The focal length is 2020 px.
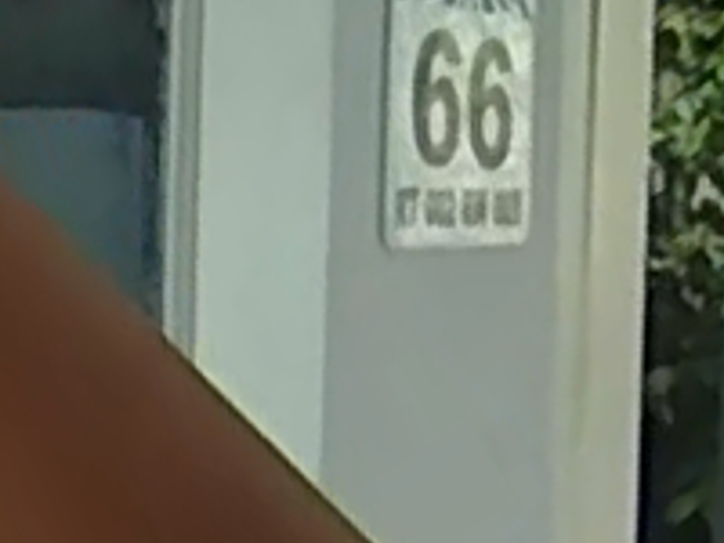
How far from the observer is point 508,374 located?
1003 millimetres

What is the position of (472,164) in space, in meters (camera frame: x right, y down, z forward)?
(0.050, -0.049, 0.928)

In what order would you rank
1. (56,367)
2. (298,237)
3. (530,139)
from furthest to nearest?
1. (530,139)
2. (298,237)
3. (56,367)

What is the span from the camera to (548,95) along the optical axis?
3.337 feet

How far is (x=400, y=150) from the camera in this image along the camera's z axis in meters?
0.87

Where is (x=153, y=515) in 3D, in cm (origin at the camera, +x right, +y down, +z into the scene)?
(-3.7, 4.3, 35.5)

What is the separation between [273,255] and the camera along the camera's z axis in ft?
2.56

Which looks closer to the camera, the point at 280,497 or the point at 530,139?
the point at 280,497

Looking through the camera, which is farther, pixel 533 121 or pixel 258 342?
pixel 533 121

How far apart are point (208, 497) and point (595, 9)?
29.15 inches

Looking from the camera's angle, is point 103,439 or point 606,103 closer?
point 103,439

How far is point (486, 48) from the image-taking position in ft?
3.11

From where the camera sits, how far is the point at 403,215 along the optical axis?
0.89m

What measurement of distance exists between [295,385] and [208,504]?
410 mm

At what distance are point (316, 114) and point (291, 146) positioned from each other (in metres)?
0.02

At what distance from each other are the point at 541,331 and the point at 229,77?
0.30 m

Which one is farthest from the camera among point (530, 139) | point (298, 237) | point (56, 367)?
point (530, 139)

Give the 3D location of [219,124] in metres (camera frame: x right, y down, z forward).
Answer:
(-0.057, -0.059, 0.805)

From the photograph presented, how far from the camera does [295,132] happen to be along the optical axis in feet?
2.52

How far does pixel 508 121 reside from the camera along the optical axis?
964 mm

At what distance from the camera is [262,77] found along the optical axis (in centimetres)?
78.2

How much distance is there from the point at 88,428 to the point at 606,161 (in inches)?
29.32
